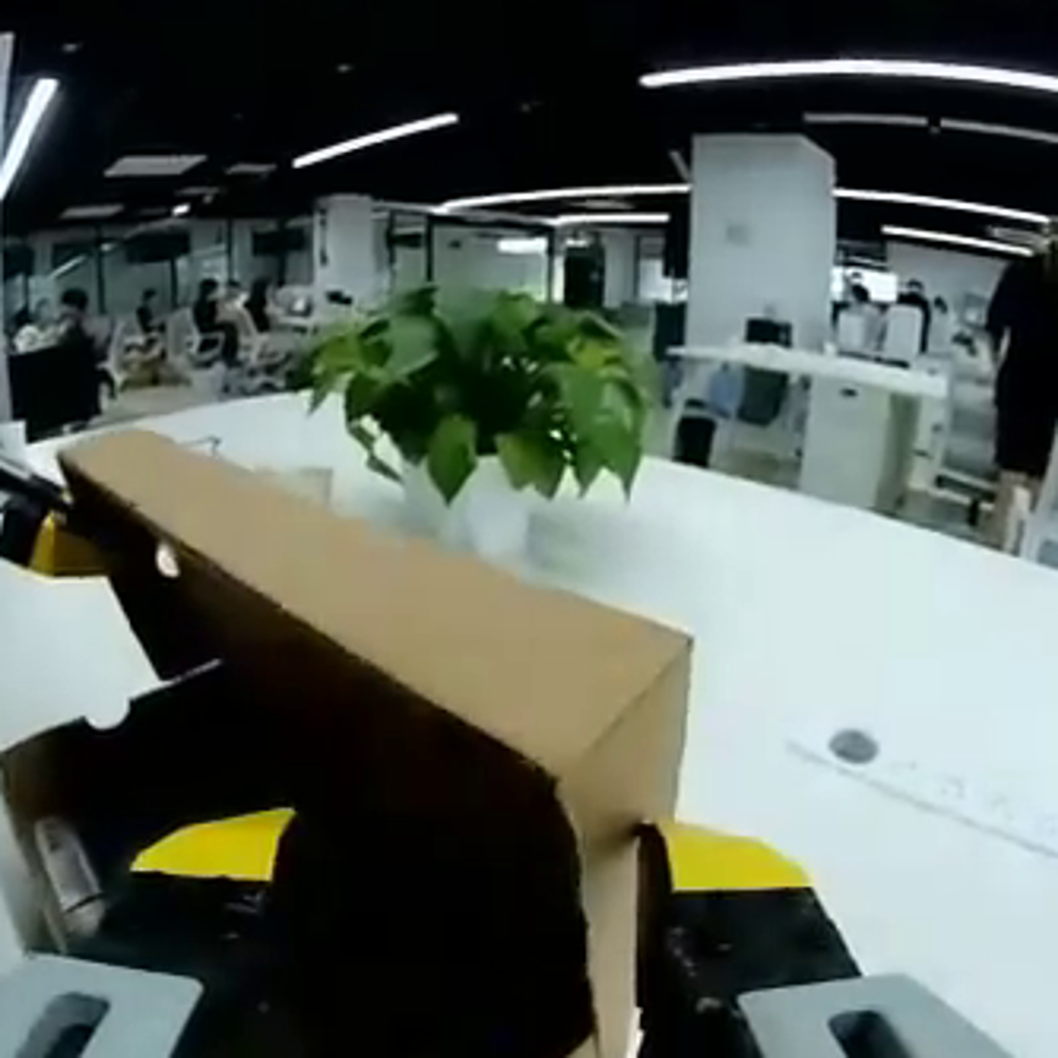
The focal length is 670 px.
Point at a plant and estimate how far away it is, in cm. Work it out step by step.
Pixel: (473, 375)
Edges: (473, 471), (486, 291)
Size in the image = √((486 − 473)² + (471 − 291)²) = 180 px
True size ≈ 17.9 cm
Depth = focal length × true size / size in the image = 670 × 17.9 / 180 = 66.6 cm
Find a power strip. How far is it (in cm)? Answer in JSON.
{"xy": [980, 806], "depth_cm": 32.8}
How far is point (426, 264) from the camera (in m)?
5.890
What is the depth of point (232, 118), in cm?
444.5
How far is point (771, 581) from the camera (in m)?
0.686
